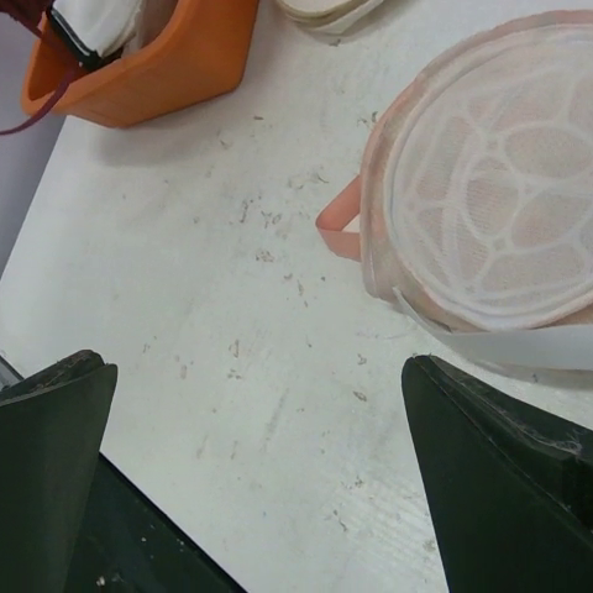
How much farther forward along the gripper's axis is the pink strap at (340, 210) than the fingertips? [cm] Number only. 20.8
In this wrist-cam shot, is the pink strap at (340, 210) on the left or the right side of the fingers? right
